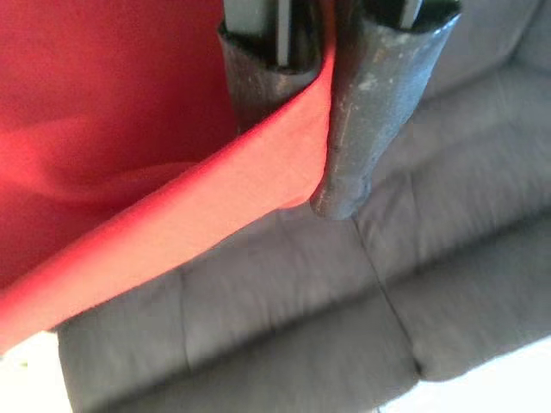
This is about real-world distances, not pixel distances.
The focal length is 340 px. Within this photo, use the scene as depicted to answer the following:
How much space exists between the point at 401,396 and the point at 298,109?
73.9 cm

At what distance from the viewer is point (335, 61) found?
0.058 metres

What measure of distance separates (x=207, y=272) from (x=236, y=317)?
0.110 m

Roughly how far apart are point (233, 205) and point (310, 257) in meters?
0.651

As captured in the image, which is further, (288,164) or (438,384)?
(438,384)

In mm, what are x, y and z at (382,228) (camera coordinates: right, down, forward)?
(218, 36, 716)

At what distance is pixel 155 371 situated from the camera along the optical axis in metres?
0.683

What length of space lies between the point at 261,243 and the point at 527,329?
526 millimetres

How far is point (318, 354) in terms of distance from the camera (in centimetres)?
64.0

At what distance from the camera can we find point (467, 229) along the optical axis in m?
0.695

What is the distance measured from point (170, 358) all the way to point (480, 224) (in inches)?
27.21

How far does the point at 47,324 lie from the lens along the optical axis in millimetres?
81

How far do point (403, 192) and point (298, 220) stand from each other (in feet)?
0.752

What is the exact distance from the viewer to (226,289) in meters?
0.699

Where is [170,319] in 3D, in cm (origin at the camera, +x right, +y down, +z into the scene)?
(-22.2, 22.2, 69.3)

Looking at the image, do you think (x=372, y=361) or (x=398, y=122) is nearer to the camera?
(x=398, y=122)

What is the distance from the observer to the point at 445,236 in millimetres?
698

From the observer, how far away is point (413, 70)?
0.058 meters

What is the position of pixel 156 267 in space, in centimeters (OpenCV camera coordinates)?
(-2.8, 1.3, 7.6)

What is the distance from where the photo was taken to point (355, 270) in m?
0.709

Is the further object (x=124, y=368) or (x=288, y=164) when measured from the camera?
(x=124, y=368)
